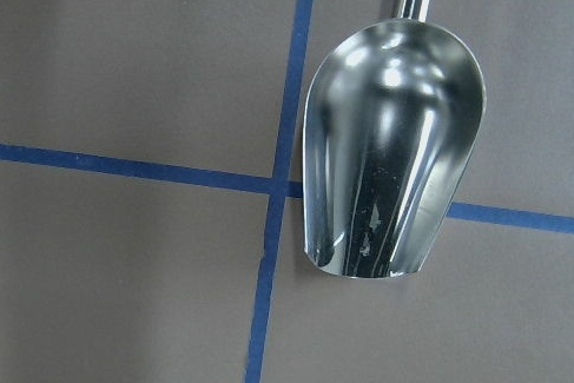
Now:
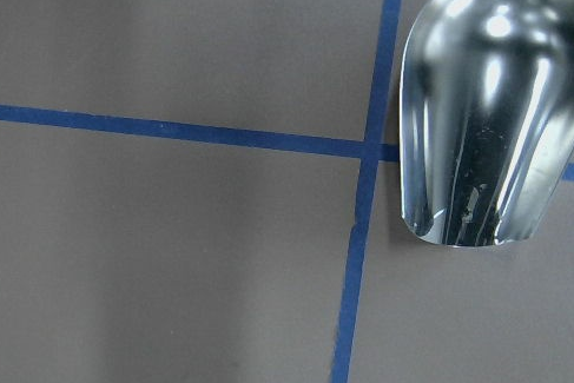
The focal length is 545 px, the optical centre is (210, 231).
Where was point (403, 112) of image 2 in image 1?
[306, 151]
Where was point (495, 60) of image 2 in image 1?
[389, 107]
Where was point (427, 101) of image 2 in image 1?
[328, 142]
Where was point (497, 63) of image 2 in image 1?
[391, 110]
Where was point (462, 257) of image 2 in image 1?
[360, 288]
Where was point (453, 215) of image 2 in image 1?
[352, 248]
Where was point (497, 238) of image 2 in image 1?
[391, 270]
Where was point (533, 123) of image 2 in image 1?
[421, 166]
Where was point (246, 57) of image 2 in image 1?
[161, 93]
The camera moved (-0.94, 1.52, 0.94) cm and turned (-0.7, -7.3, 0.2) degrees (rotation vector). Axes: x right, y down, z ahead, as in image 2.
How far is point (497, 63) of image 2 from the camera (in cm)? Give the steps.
In image 1: (391, 110)
Lens distortion: small
Without the rotation = (391, 110) rotated by (0.7, 7.3, -0.2) degrees = (472, 96)
Parallax in y = 96 − 63 = 33 px
Pixels from centre = 96 − 231 = -135 px
Depth = (focal length × move down − pixels from centre × move ahead) / parallax = (545 × 1.52 − (-135) × 0.94) / 33 = (828.4 − (-126.9)) / 33 = 955.3 / 33 = 28.9 cm
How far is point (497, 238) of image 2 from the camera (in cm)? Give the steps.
In image 1: (391, 270)
Lens distortion: small
Without the rotation = (391, 270) rotated by (0.7, 7.3, -0.2) degrees = (472, 264)
Parallax in y = 264 − 238 = 26 px
Pixels from centre = 264 − 231 = 33 px
Depth = (focal length × move down − pixels from centre × move ahead) / parallax = (545 × 1.52 − 33 × 0.94) / 26 = (828.4 − 31.02) / 26 = 797.38 / 26 = 30.7 cm
